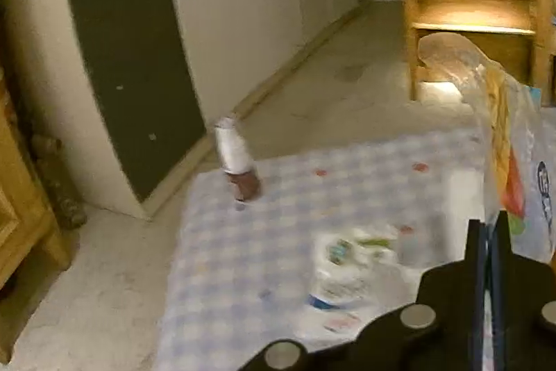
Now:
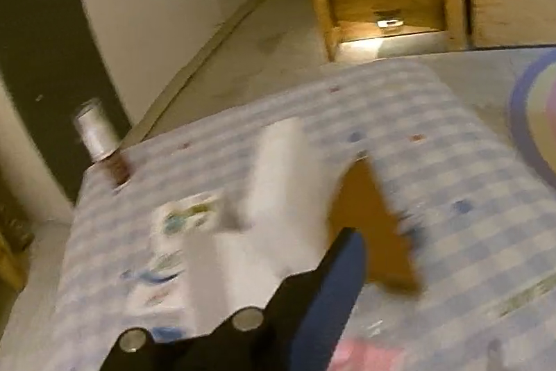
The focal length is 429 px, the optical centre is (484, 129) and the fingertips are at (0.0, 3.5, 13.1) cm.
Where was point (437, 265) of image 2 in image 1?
out of view
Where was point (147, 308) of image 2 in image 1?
[329, 332]
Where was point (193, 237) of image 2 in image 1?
[378, 270]
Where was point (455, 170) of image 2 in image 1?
out of view
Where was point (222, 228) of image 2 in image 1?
[403, 264]
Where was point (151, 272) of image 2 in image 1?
[320, 298]
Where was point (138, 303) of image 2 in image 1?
[314, 327]
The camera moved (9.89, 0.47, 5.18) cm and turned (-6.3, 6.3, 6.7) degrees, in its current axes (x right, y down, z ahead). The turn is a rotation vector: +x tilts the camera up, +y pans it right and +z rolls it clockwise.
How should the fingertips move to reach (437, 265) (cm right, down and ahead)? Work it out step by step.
In image 1: out of view, so can't triangulate
Estimated depth ≈ 27.3 cm
Right of the camera ≈ -3.1 cm
Down from the camera ≈ 9.0 cm
Offset = (right, down, depth) - fingertips = (-3.1, 9.0, 27.3) - (0.0, 3.5, 13.1) = (-3.1, 5.5, 14.2) cm
Would the fingertips close on that exact spot? no
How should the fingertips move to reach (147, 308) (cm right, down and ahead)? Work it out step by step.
In image 1: (329, 332)
Lens distortion: too large to triangulate
Estimated depth ≈ 18.8 cm
Right of the camera ≈ -21.1 cm
Down from the camera ≈ 11.2 cm
Offset = (right, down, depth) - fingertips = (-21.1, 11.2, 18.8) - (0.0, 3.5, 13.1) = (-21.1, 7.7, 5.7) cm
Would the fingertips close on that exact spot? no
